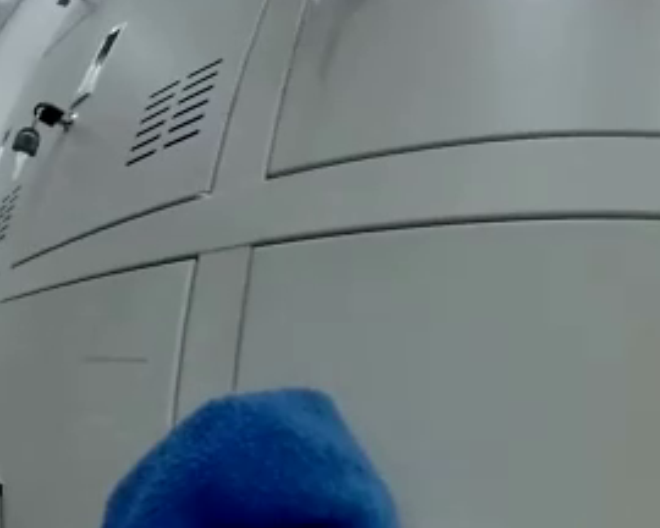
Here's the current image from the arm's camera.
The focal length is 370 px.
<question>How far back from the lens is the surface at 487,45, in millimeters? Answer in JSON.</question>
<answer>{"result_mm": 137}</answer>
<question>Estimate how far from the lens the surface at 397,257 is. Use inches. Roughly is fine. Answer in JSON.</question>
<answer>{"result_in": 5}</answer>
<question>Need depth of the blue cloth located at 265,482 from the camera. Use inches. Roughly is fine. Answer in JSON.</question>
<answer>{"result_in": 3}</answer>
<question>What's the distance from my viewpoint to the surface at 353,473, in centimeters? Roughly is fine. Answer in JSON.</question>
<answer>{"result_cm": 8}</answer>
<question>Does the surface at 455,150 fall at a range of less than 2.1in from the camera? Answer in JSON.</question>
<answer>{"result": false}</answer>
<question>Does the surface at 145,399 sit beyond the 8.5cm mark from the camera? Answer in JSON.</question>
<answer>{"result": true}</answer>
